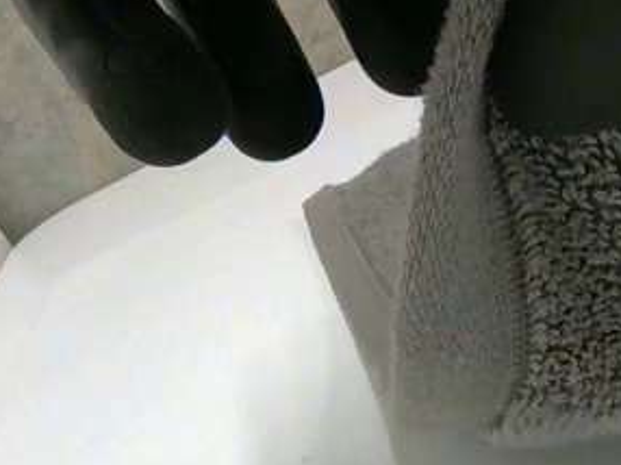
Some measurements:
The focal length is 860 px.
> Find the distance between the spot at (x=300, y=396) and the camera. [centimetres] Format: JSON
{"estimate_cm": 30.4}
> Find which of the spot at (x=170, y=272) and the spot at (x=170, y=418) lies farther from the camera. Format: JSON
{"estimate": "spot at (x=170, y=272)"}
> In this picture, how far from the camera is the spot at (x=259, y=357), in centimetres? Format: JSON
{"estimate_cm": 34.2}
